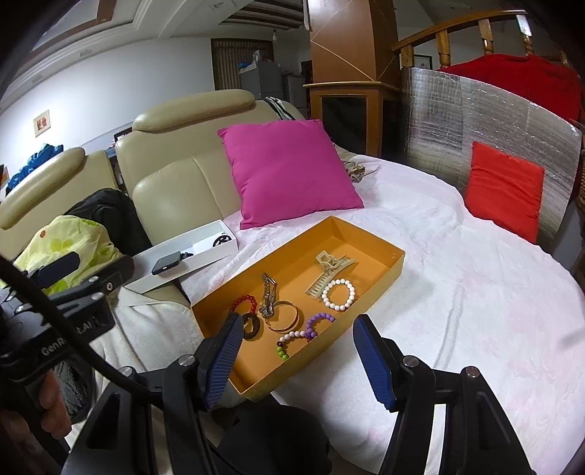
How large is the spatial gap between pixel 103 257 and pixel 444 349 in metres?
0.682

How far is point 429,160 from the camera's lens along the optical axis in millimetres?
966

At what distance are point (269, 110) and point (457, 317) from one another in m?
1.073

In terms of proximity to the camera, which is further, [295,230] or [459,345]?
[295,230]

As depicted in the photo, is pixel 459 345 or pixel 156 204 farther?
pixel 156 204

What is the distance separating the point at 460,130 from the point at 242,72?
4.403m

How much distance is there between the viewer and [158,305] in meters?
0.429

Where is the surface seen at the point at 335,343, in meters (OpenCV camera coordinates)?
(0.064, 0.140, 0.346)

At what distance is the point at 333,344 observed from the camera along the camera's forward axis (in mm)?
344

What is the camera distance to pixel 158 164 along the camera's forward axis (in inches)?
24.18

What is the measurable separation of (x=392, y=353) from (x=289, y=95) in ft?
16.460

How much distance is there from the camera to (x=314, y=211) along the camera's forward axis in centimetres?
68.4

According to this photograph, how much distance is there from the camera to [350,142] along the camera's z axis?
1036 mm

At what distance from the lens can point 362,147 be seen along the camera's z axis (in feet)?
3.305

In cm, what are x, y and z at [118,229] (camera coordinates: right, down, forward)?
(-51.8, -8.2, 50.0)

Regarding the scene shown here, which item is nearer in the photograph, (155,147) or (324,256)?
(324,256)

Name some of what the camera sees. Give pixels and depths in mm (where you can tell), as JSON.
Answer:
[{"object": "gold bangle", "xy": [283, 318]}, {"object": "white bead bracelet", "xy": [338, 294]}, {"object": "metal watch", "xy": [269, 296], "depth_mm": 432}, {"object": "orange tray", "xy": [388, 272], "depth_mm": 361}, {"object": "red bead bracelet", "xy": [243, 301]}, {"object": "black ring", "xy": [251, 325]}]

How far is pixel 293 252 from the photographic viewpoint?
482 millimetres
